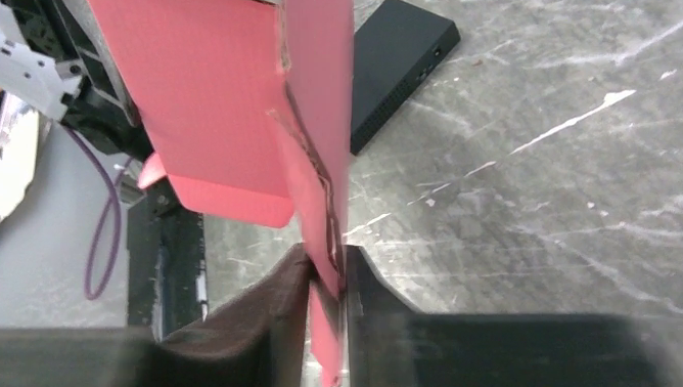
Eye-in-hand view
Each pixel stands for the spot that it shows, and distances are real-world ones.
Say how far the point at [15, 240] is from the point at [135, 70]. 29.2 inches
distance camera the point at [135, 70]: 6.9 inches
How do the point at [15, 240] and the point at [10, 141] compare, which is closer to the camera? the point at [15, 240]
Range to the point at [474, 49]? 16.9 inches
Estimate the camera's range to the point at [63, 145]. 31.6 inches
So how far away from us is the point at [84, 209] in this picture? 26.2 inches
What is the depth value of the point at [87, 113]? 19.1 inches
